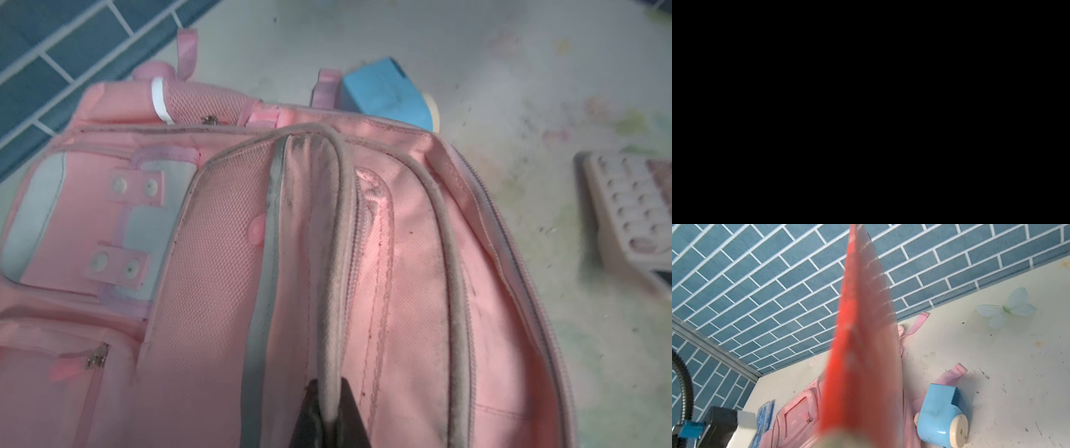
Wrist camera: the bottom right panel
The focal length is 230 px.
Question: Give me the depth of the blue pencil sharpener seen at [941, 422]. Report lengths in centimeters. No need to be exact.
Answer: It's 33 centimeters away.

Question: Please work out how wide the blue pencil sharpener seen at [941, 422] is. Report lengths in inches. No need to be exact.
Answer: 3 inches wide.

